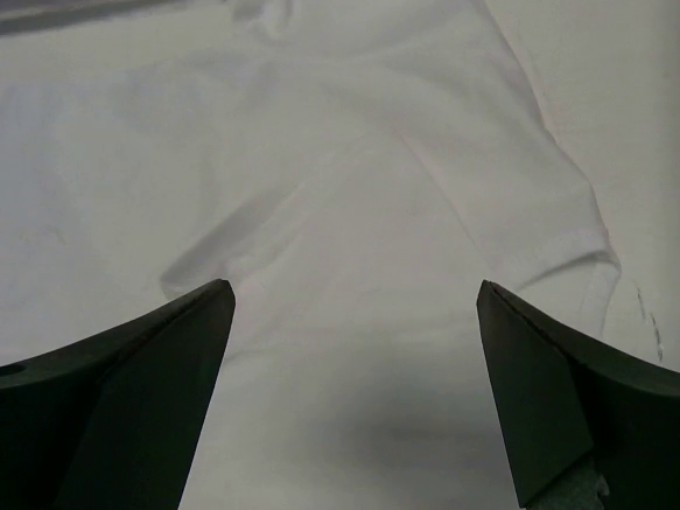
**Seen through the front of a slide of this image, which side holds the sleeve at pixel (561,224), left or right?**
right

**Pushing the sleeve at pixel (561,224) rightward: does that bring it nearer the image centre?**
no

